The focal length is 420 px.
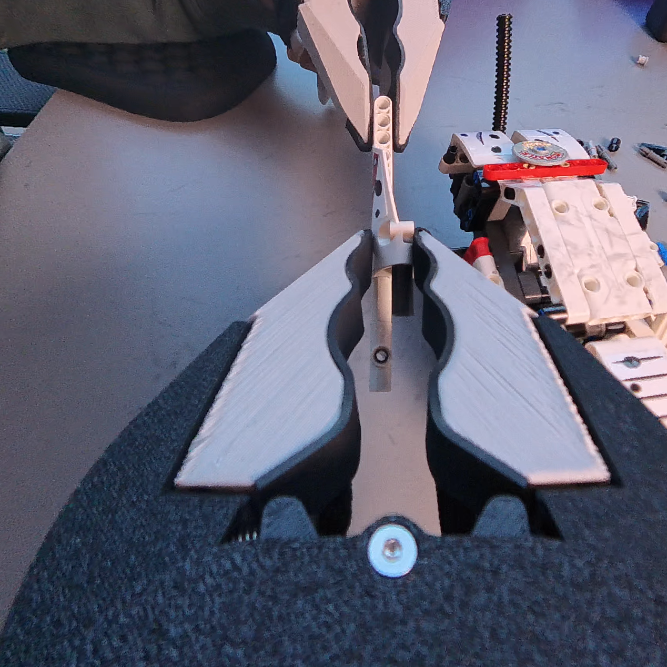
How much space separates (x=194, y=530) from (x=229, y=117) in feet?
0.974

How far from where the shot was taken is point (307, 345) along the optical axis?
0.297 ft

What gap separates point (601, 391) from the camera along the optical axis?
0.241 ft

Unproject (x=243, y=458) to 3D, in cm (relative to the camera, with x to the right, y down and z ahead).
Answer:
(-1.3, 1.9, 7.2)

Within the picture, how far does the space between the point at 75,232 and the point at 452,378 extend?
0.809ft

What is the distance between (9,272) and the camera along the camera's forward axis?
0.797 feet

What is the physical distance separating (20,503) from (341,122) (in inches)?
10.52

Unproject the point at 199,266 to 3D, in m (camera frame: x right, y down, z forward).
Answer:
(-0.070, -0.038, 0.241)

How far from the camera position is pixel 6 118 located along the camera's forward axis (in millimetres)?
380

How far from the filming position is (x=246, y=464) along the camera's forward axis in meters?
0.071

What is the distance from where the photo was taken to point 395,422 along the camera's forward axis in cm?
19.9

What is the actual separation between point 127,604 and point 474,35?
445 mm

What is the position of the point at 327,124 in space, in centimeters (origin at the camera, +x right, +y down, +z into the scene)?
(-0.3, -15.1, 29.1)

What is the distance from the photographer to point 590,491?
0.061 metres

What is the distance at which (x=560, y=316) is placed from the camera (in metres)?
0.129

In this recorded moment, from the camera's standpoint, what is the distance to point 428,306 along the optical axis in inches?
4.04

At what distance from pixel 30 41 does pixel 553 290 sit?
0.371m
